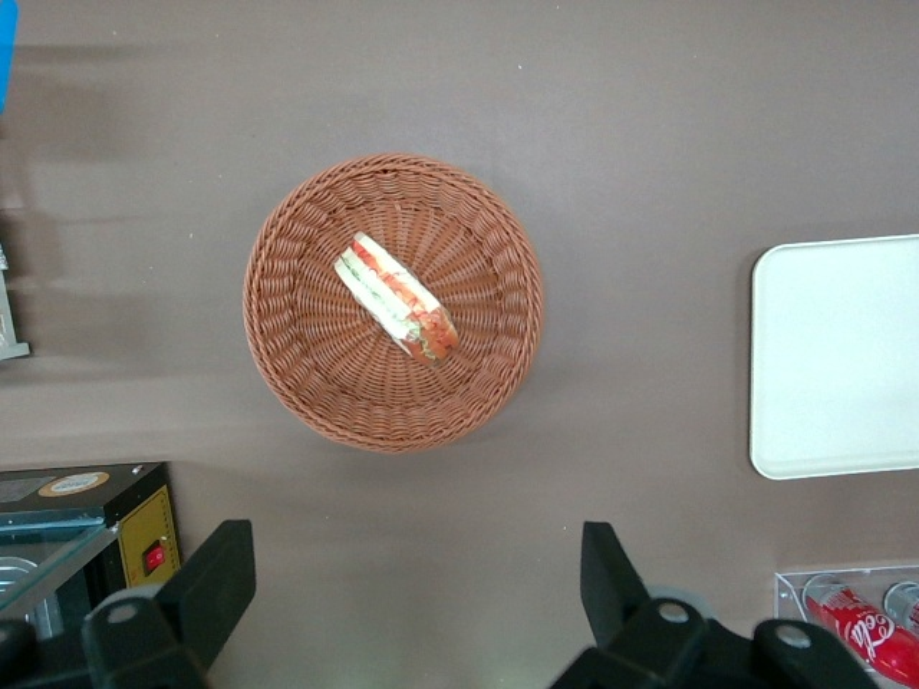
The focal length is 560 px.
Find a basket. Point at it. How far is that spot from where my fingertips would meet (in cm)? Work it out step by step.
Where the fingertips would meet: pixel (422, 530), depth ≈ 16.3 cm
Basket: pixel (309, 389), depth ≈ 58.4 cm
Forward = object depth − fingertip depth = 58.4 − 16.3 = 42.1 cm
Right of the fingertips ≈ -14.9 cm
Down from the fingertips ≈ -1.3 cm
Total distance = √(forward² + right² + down²) = √(42.1² + (-14.9)² + (-1.3)²) = 44.7 cm
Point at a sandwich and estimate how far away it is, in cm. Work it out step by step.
Position in the image: (398, 297)
Edge pixels: (376, 319), (417, 278)
Size in pixels = √((417 − 376)² + (319 − 278)²) = 58 px
Real size ≈ 5.2 cm
Distance from the camera = focal length × real size ÷ size in pixels = 560 × 5.2 ÷ 58 = 50.2 cm
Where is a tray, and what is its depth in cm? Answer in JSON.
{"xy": [840, 361], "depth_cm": 61.7}
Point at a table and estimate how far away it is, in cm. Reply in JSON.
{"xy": [646, 116], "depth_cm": 57.2}
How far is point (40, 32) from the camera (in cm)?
55.1
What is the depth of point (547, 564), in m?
0.655
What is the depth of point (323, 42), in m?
0.556
